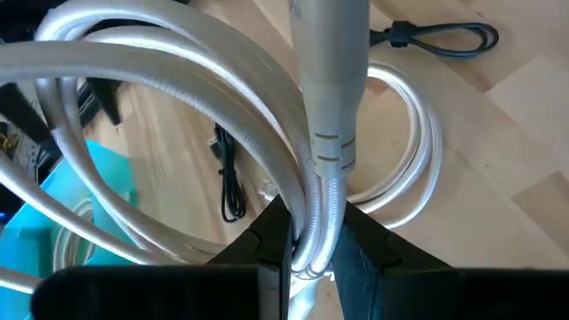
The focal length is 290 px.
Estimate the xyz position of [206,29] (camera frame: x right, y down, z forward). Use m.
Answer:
(-0.022, -0.037, 0.080)

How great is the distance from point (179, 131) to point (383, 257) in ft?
1.28

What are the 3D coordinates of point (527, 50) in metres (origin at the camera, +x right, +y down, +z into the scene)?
(0.178, -0.083, 0.210)

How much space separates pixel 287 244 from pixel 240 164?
0.26m

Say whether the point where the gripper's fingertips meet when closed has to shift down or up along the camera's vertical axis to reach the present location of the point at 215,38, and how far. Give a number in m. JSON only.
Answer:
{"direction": "up", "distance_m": 0.054}

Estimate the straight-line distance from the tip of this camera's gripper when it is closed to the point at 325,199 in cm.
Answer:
2.8

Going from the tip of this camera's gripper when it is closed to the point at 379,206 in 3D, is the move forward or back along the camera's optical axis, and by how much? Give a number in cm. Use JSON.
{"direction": "forward", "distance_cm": 11.1}

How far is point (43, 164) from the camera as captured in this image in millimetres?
576

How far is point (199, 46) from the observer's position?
0.265 ft

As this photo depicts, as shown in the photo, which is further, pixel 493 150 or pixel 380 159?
pixel 380 159

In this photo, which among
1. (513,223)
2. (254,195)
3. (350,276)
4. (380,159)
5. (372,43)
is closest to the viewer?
(350,276)

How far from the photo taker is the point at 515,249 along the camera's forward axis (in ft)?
0.61

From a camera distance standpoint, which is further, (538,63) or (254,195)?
(254,195)

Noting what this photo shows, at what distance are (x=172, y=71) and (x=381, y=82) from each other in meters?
0.23

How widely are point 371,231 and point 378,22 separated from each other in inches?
10.54

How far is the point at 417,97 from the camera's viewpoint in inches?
8.71

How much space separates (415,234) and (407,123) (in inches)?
3.59

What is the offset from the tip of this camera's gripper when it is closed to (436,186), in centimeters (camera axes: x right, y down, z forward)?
(10.5, -0.1, 11.0)

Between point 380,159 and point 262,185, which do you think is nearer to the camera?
point 380,159

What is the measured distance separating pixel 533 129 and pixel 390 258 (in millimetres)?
205

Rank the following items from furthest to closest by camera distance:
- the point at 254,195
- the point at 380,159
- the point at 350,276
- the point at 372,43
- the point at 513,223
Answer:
1. the point at 254,195
2. the point at 372,43
3. the point at 380,159
4. the point at 513,223
5. the point at 350,276

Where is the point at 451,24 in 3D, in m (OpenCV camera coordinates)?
(0.136, -0.114, 0.235)

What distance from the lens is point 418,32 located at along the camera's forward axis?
243 millimetres

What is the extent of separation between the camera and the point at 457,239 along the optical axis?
0.20 meters

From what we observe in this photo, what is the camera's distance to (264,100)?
81 millimetres

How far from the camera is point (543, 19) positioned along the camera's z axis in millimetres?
210

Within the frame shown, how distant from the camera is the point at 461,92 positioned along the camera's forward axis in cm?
22.6
